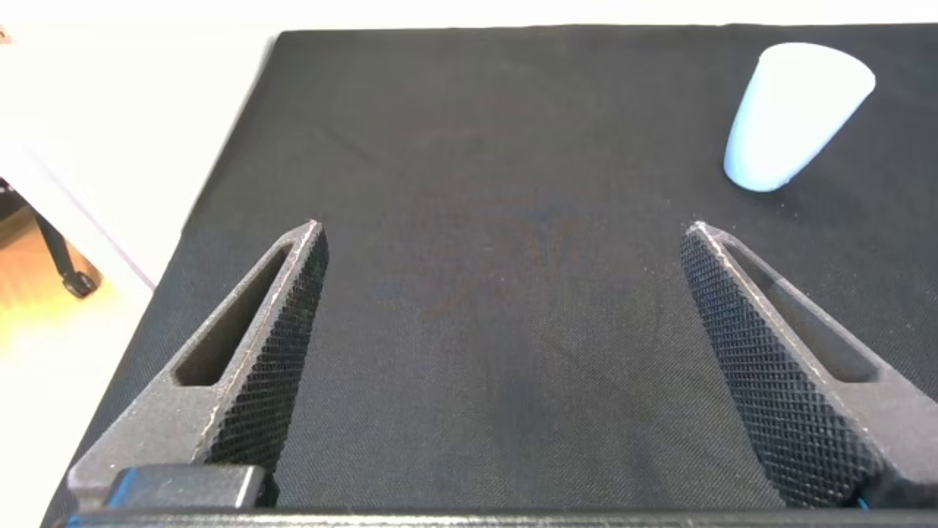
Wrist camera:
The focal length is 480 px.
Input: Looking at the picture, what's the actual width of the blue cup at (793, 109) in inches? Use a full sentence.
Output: Side to side, the width of the blue cup at (793, 109) is about 2.9 inches.
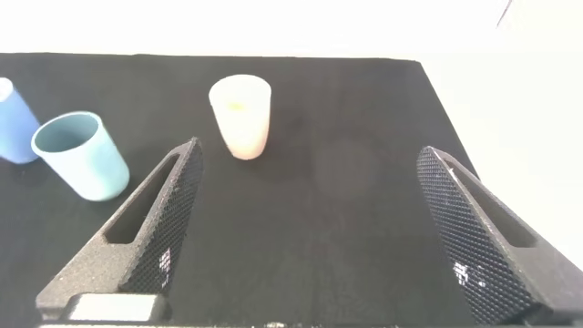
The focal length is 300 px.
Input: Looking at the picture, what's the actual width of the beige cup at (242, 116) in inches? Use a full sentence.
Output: Side to side, the width of the beige cup at (242, 116) is about 2.8 inches.
